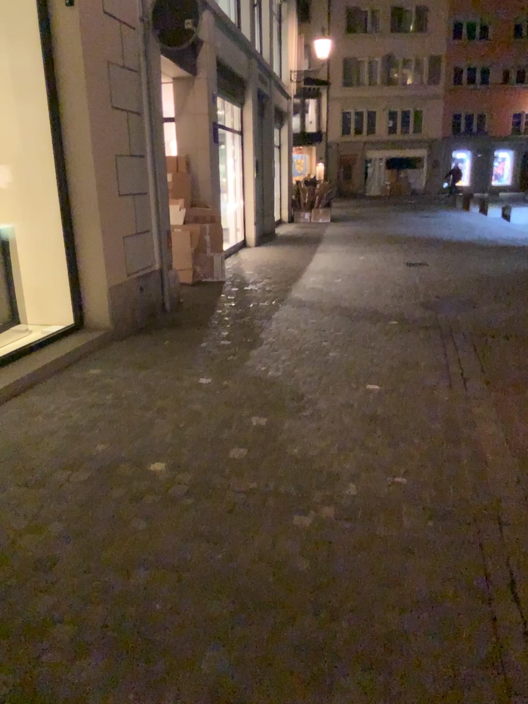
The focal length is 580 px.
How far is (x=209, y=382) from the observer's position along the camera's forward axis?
4.05 m

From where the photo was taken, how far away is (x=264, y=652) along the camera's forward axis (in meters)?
1.75

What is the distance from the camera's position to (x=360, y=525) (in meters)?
2.40

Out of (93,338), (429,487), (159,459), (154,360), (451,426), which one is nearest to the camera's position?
(429,487)

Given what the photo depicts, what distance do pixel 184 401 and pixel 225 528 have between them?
4.68ft

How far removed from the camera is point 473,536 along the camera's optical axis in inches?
92.3

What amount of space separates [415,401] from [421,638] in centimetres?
205

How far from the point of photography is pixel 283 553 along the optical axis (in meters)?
2.22

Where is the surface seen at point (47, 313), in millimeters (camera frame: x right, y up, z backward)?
(-1819, 259, -4879)

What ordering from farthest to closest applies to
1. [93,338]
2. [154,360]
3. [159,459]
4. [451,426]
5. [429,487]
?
1. [93,338]
2. [154,360]
3. [451,426]
4. [159,459]
5. [429,487]

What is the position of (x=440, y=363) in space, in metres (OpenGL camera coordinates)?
(1.38, -0.15, -4.50)

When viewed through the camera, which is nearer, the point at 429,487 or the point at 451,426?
the point at 429,487

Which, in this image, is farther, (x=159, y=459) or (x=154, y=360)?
(x=154, y=360)

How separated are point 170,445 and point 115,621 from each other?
1.30m

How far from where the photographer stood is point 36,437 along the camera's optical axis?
10.4 feet

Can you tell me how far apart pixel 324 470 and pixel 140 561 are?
1.04 metres

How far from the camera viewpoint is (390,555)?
2.21 m

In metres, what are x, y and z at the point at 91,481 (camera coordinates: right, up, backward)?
(-0.81, -0.65, -2.73)

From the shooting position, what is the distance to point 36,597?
198 centimetres

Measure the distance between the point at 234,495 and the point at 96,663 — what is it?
3.39ft

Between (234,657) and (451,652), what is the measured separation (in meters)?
0.66

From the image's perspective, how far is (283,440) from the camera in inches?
125
